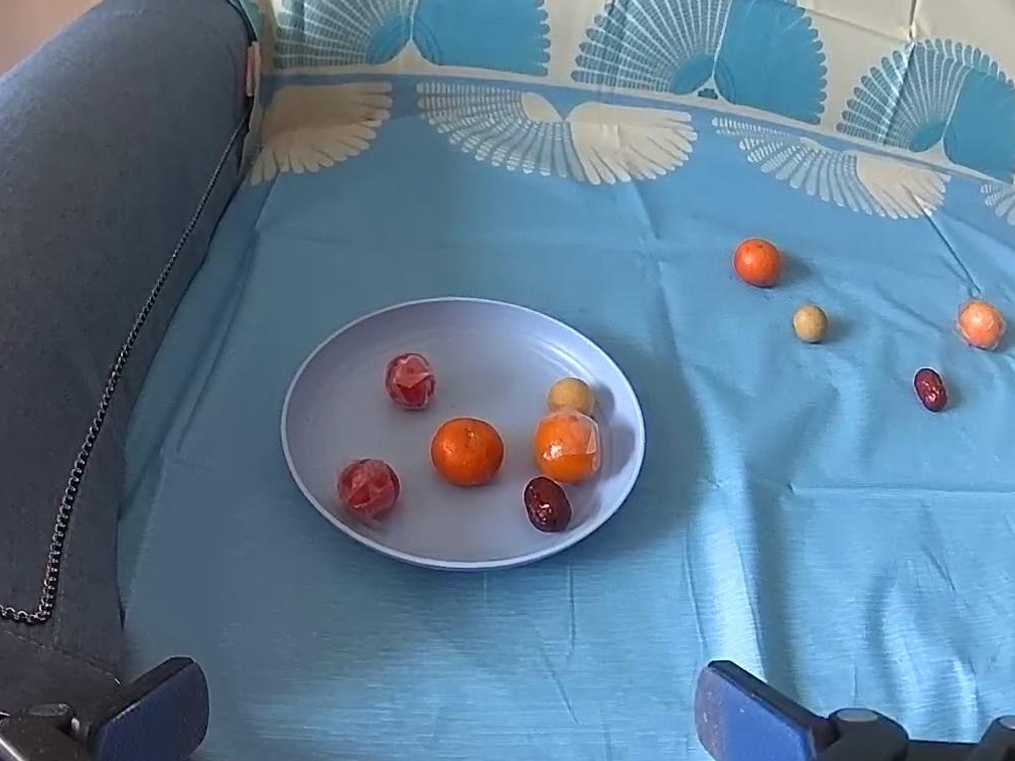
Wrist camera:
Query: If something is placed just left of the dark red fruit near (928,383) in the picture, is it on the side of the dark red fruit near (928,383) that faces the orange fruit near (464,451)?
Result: yes
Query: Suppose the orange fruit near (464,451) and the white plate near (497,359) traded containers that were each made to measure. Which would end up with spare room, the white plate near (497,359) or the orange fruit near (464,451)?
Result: the orange fruit
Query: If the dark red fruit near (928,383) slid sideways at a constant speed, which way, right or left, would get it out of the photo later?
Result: left
